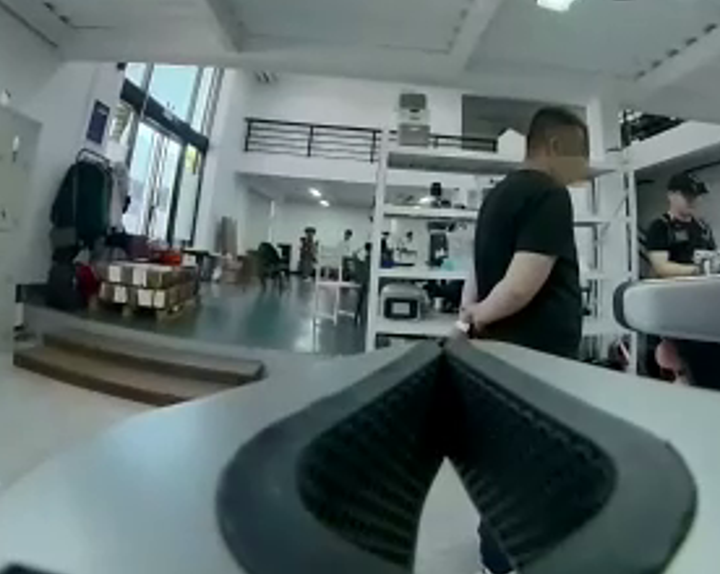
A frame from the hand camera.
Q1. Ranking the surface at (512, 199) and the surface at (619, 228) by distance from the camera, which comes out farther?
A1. surface at (619, 228)

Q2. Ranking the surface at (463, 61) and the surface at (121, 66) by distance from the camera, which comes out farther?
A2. surface at (121, 66)

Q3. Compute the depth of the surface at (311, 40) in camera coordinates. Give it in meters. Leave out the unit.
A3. 2.89

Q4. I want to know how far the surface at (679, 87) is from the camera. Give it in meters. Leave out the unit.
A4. 2.72

